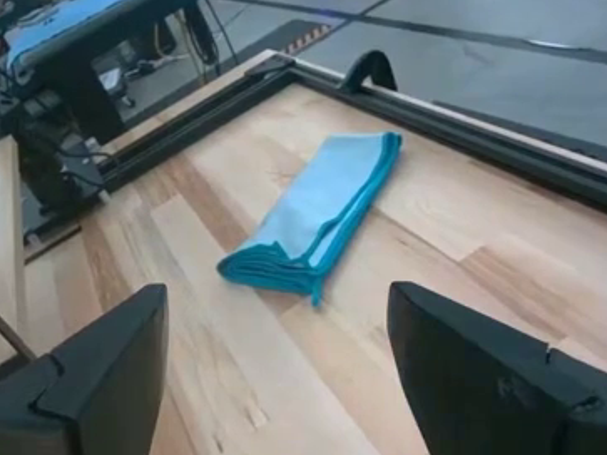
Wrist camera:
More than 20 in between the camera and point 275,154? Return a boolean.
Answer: true
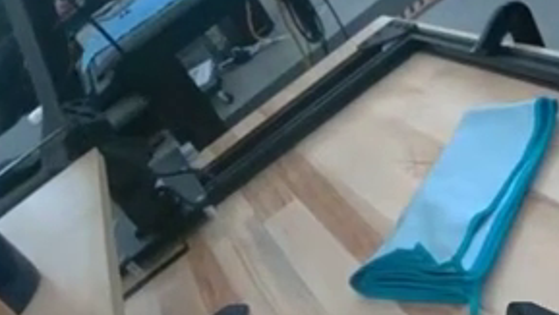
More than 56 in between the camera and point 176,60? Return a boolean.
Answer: false
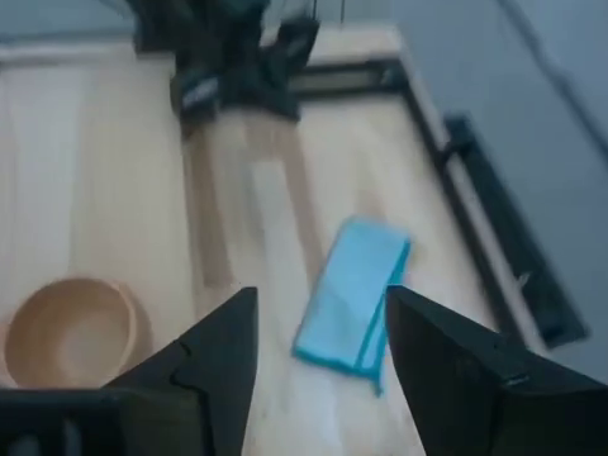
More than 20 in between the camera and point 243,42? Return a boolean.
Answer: false
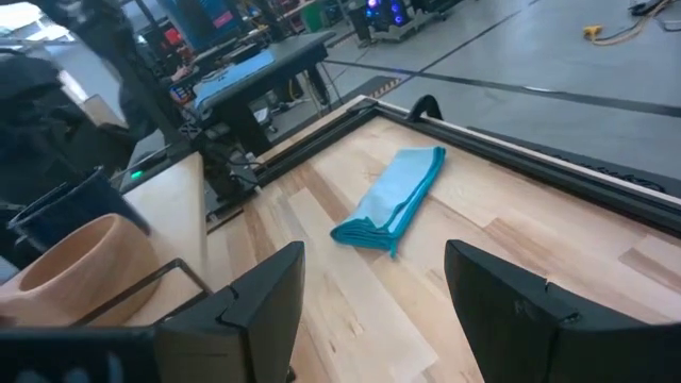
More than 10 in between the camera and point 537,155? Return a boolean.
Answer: true
